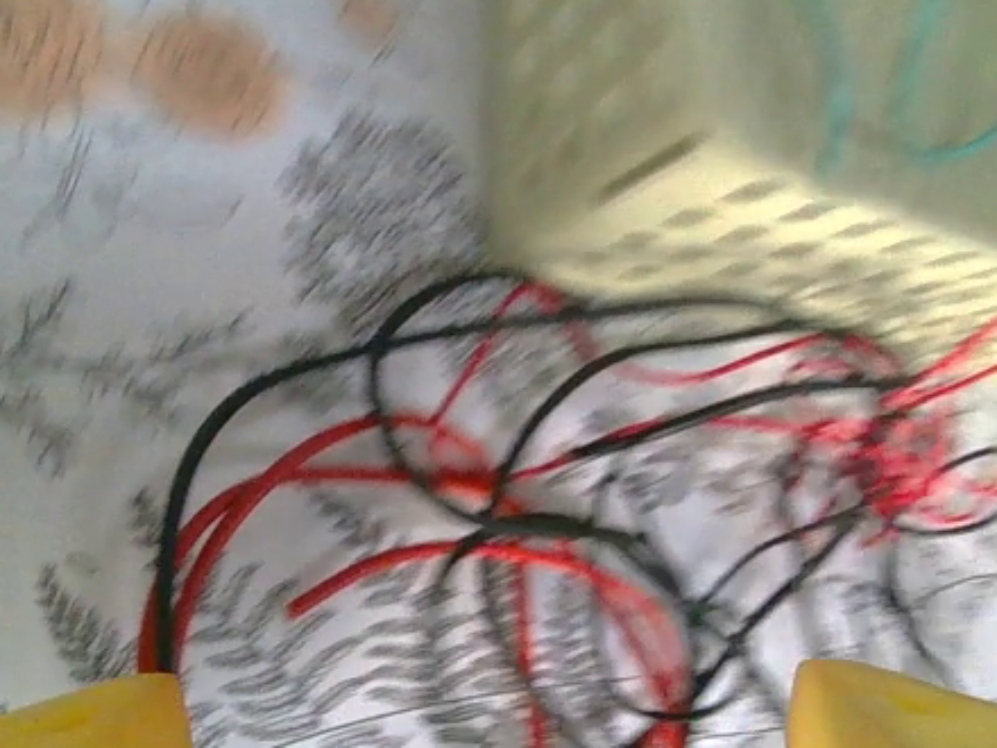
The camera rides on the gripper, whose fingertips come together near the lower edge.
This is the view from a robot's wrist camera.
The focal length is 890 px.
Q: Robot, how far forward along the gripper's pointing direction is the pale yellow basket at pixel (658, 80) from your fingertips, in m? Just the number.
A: 0.08
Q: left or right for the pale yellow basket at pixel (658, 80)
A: right
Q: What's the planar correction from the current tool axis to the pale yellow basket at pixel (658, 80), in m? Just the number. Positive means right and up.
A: 0.03, 0.05
